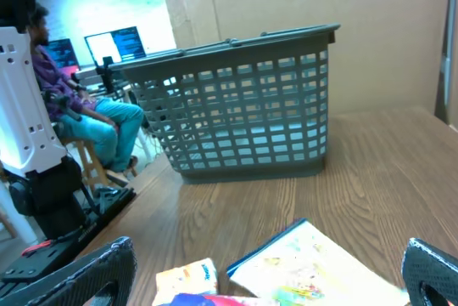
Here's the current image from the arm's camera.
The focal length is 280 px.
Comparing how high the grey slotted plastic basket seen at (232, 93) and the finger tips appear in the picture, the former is higher.
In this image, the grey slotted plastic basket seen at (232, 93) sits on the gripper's left.
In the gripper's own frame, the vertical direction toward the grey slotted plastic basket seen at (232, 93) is down.
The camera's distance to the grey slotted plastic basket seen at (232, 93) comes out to 49.7 centimeters.
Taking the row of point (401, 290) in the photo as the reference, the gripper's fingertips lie above it.
